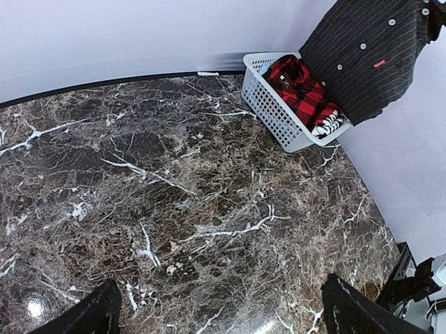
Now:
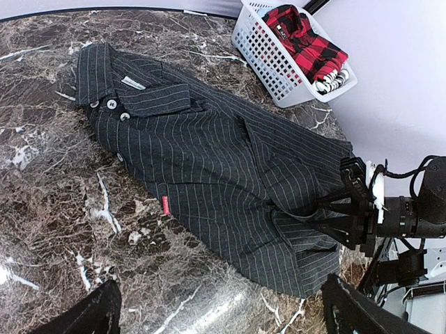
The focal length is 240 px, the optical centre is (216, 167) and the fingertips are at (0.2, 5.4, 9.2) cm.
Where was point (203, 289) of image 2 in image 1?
[226, 308]
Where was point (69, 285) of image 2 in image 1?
[120, 306]
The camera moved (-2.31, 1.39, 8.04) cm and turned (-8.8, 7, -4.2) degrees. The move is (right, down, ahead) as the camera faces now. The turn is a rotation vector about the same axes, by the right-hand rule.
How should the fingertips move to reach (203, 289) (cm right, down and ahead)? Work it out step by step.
In image 1: (226, 308)
Lens distortion: too large to triangulate
Estimated depth ≈ 26.6 cm
Right of the camera ≈ -1.6 cm
Down from the camera ≈ 14.8 cm
From the fingertips = (right, down, depth) - fingertips = (-1.6, 14.8, 26.6) - (0.2, 5.4, 9.2) = (-1.8, 9.4, 17.4) cm
Between the fingers? no
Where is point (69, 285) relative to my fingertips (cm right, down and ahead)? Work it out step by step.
In image 1: (120, 306)
Lens distortion: too large to triangulate
Estimated depth ≈ 19.1 cm
Right of the camera ≈ -15.0 cm
Down from the camera ≈ 12.0 cm
From the fingertips = (right, down, depth) - fingertips = (-15.0, 12.0, 19.1) - (0.2, 5.4, 9.2) = (-15.2, 6.6, 9.9) cm
Between the fingers? no
